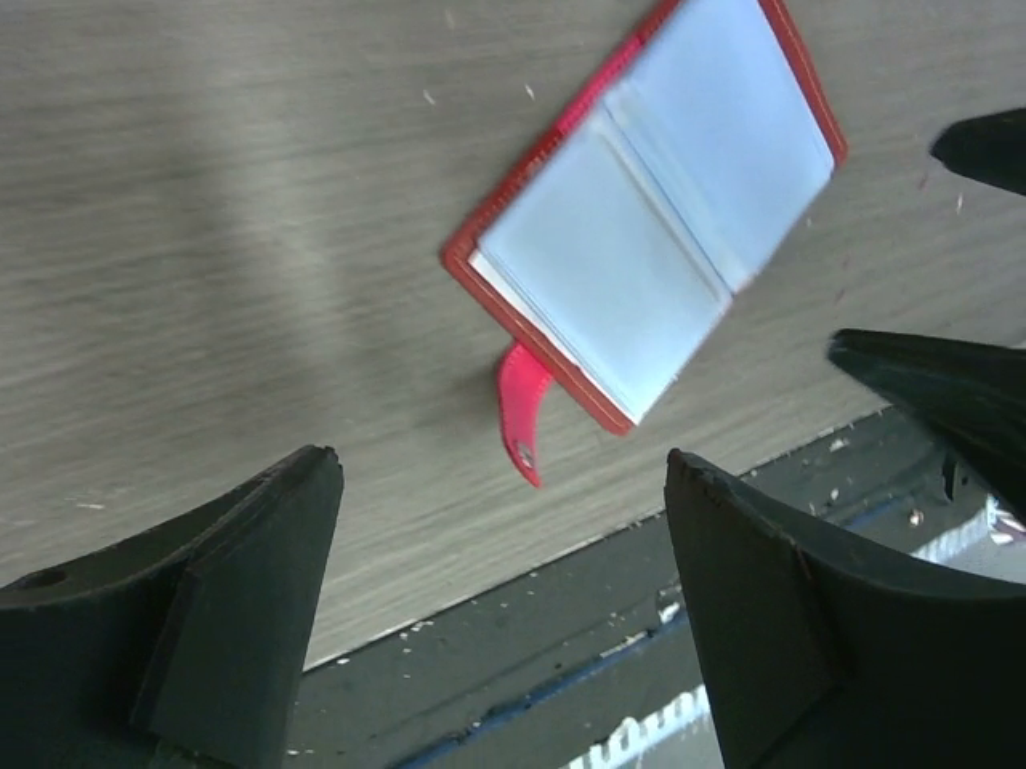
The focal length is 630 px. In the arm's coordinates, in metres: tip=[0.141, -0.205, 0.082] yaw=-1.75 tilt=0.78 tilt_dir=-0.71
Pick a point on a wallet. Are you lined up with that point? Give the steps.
Wallet: at (618, 241)
Going straight down, the gripper lands at: (409, 402)
Gap right in the image ≈ 0.074 m
Gap up in the image ≈ 0.053 m
Image right, in the arm's axes = (cos(yaw), sin(yaw)) = (cos(-1.75), sin(-1.75)) = (-0.178, -0.984)
Image up, in the arm's axes = (-sin(yaw), cos(yaw)) = (0.984, -0.178)
Move = gap right × image right + gap up × image up = 0.074 × (-0.178, -0.984) + 0.053 × (0.984, -0.178) = (0.039, -0.082) m
Goal = tip + move = (0.141, -0.205) + (0.039, -0.082) = (0.180, -0.287) m
Distance to move = √(0.039² + (-0.082)²) = 0.091 m
Lined up (within 0.02 m)? 0.091 ≥ 0.02, so no
